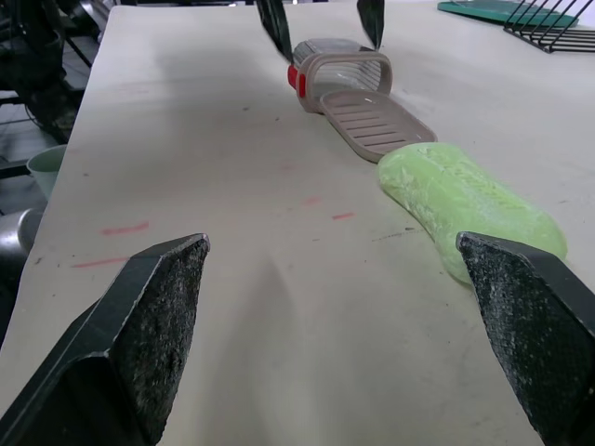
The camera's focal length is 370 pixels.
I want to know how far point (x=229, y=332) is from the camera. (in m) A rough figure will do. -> 0.12
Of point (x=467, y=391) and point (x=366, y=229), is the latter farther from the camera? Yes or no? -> yes
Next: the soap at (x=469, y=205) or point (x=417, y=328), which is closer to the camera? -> point (x=417, y=328)
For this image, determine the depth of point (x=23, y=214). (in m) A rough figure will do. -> 0.31
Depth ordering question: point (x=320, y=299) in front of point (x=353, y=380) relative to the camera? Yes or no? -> no
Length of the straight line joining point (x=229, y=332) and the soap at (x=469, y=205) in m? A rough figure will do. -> 0.11
